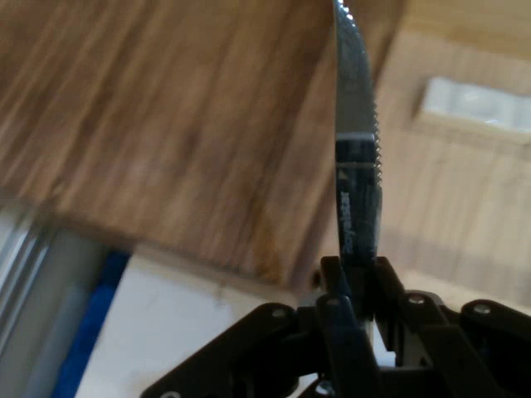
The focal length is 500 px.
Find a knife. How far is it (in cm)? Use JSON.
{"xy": [358, 191], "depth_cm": 16.9}
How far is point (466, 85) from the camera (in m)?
0.493
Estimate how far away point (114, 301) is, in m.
0.506
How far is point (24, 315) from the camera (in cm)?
69.8
